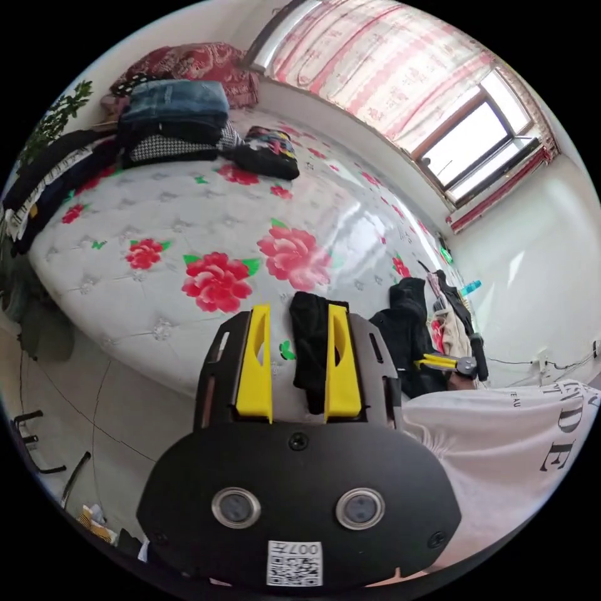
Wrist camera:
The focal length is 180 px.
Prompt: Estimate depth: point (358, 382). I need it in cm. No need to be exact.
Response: About 7 cm.

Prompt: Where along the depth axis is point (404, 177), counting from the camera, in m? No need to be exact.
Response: 1.45 m, roughly.

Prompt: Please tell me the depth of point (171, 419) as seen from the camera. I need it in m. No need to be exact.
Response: The camera is 0.19 m from point (171, 419).

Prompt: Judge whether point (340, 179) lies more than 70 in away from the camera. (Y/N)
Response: N

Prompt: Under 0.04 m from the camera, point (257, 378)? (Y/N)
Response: N

